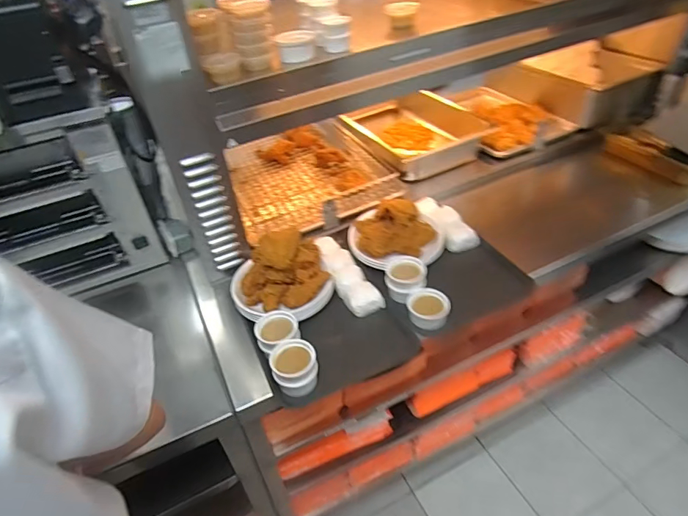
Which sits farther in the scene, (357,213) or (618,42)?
(618,42)

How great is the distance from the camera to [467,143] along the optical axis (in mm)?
1264

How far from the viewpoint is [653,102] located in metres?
1.339

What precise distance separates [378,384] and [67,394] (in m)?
0.722

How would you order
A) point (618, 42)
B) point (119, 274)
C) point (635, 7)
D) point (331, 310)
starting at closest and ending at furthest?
point (331, 310), point (119, 274), point (635, 7), point (618, 42)

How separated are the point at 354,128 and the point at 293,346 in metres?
0.748

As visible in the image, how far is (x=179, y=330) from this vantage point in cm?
118.0

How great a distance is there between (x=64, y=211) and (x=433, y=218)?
33.06 inches

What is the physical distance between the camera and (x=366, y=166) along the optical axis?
1.331 metres

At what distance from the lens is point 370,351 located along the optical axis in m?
0.948

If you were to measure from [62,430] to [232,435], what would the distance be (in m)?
0.521

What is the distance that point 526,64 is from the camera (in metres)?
1.438

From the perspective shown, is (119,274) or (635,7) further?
(635,7)

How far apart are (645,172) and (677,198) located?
110 mm

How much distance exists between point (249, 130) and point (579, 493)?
1.379m

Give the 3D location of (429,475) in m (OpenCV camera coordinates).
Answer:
(0.273, 0.697, 1.429)

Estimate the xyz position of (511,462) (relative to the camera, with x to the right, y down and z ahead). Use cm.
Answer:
(53.2, 64.8, 142.4)

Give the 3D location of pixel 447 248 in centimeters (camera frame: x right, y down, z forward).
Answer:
(24.3, -2.3, 104.5)

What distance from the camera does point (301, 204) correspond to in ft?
3.996

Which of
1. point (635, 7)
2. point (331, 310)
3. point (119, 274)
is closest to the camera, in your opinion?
point (331, 310)

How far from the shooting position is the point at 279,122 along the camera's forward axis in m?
0.905

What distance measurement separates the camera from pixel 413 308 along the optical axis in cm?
89.7
